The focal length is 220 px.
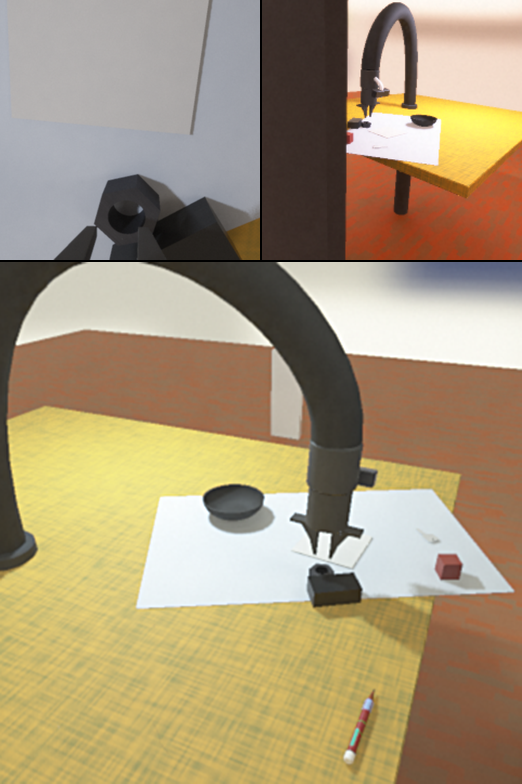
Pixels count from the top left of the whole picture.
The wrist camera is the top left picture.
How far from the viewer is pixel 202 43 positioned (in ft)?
0.371

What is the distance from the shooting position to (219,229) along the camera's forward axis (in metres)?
0.108

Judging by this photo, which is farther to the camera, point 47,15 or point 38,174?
point 38,174

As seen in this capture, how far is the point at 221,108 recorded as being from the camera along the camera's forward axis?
119mm

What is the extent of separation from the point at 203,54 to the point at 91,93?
0.206 feet

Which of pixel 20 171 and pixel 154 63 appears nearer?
pixel 154 63

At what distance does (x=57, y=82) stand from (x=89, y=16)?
0.122 ft

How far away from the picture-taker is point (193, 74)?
0.114 meters

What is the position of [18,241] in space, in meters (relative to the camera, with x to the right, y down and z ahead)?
(-0.073, 0.072, 0.149)

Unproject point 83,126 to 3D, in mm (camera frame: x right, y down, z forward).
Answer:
(-26, -2, 128)

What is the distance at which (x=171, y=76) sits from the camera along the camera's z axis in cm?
11.6

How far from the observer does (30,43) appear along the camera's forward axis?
11.8cm

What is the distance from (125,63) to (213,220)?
0.091m

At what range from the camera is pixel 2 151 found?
13.6 cm

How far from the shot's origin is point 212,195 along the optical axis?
0.430ft

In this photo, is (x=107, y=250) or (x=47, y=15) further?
(x=107, y=250)

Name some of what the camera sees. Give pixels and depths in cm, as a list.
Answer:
- nut [120, 222]: 13.0 cm
- block [187, 236]: 11.1 cm

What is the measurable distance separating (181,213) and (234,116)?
64 mm
